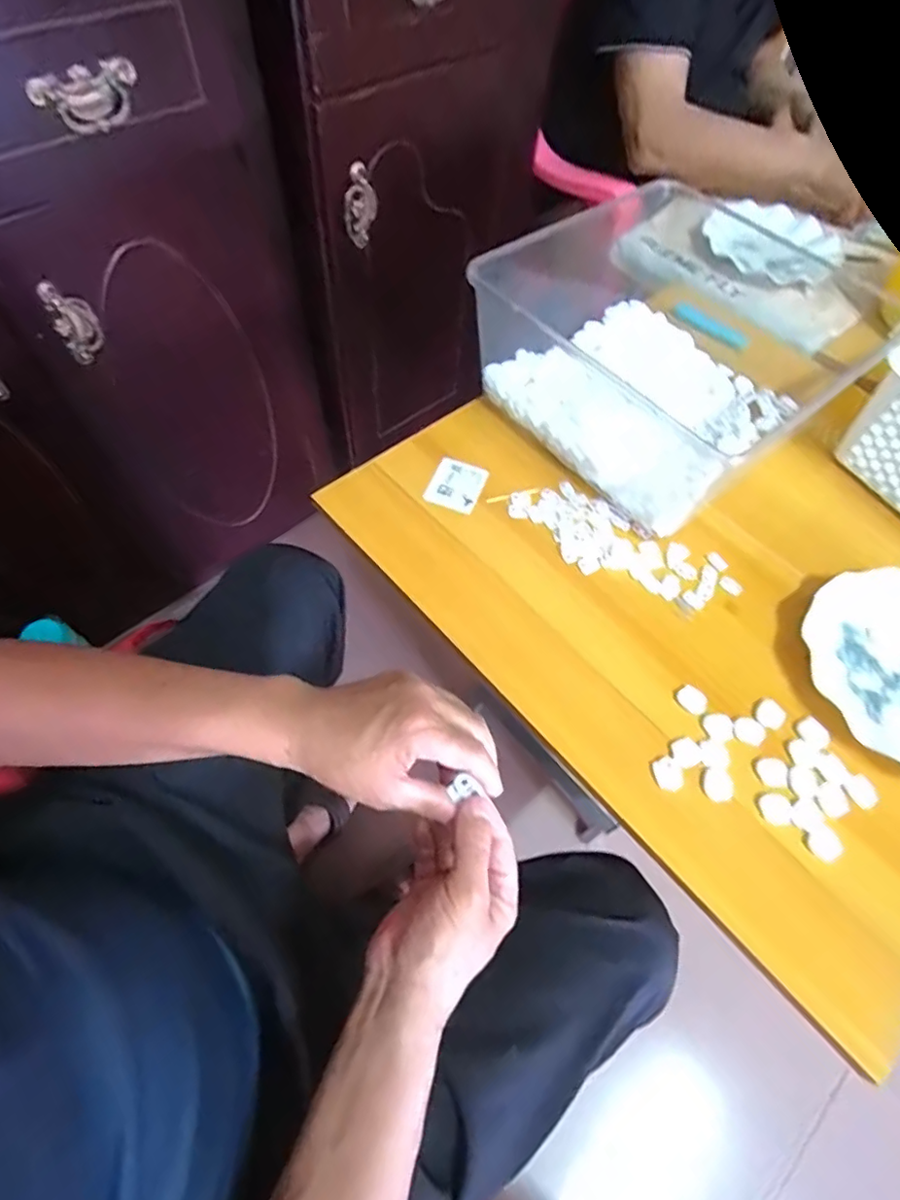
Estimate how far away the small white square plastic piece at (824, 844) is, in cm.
41.2
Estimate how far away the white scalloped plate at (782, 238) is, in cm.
80.1
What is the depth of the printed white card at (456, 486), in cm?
57.2
